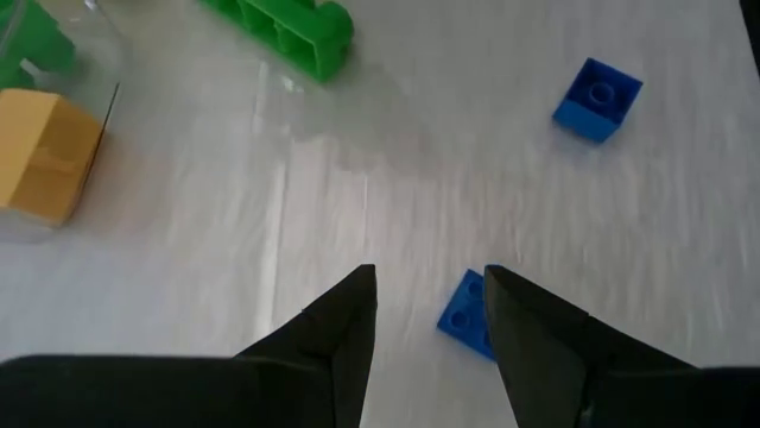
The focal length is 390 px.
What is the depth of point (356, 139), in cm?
22.8
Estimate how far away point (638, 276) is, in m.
0.20
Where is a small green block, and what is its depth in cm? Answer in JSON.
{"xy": [304, 30], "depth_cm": 21.0}
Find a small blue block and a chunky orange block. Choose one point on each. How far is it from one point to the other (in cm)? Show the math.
Small blue block: at (463, 322), depth ≈ 17.8 cm
Chunky orange block: at (49, 131), depth ≈ 20.2 cm
Offset in the image plane ≈ 23.5 cm
Depth offset = 20.2 − 17.8 = 2.4 cm
Total distance = √(offset in the image plane² + depth offset²) = √(23.5² + 2.4²) = 23.6 cm
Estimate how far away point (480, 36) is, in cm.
24.4
